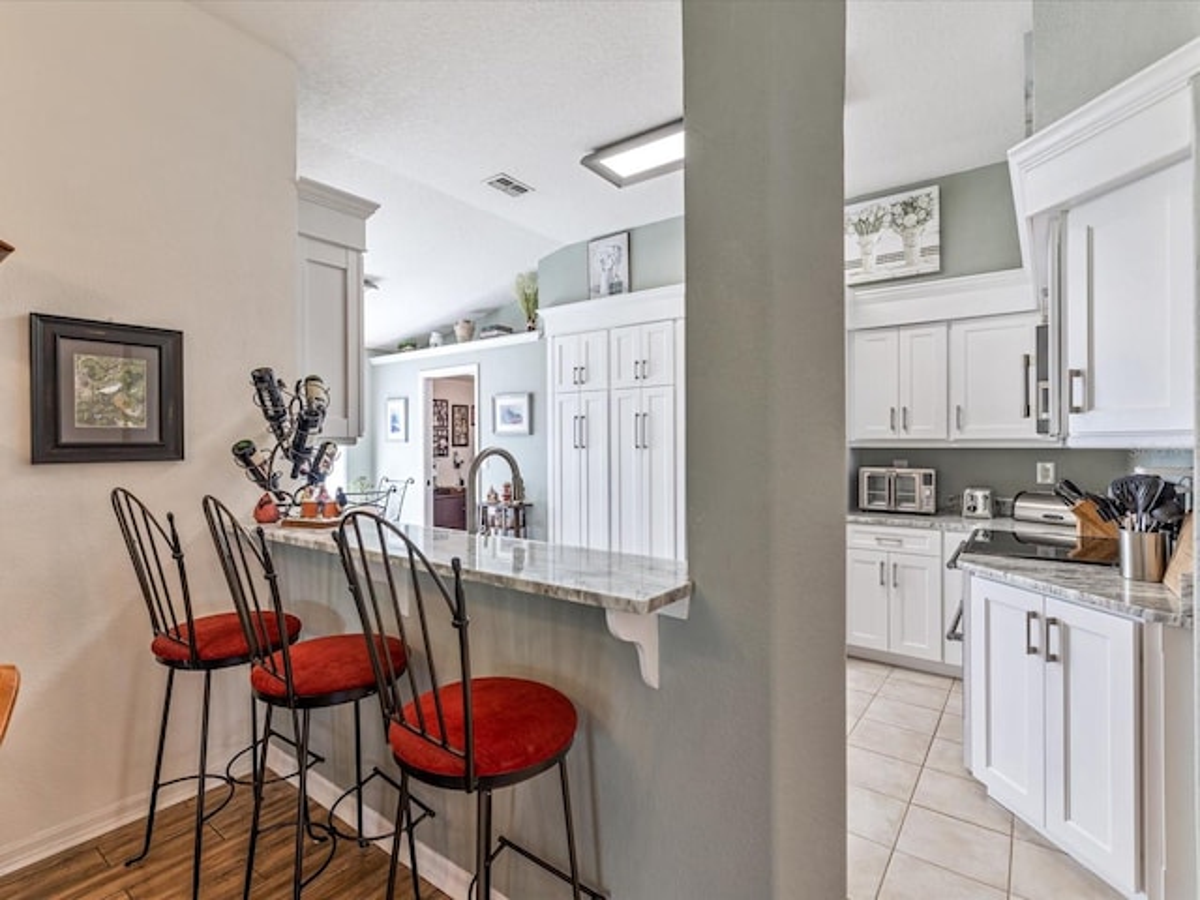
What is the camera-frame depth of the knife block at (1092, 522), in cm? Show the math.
Edges: (1075, 525), (1118, 525)
Real size across the line of sight ≈ 16.0 cm
Apparent size = 1118 - 1075 = 43 px
Focal length ≈ 600 px
Distance = focal length × real size / apparent size = 600 × 16.0 / 43 = 223.3 cm
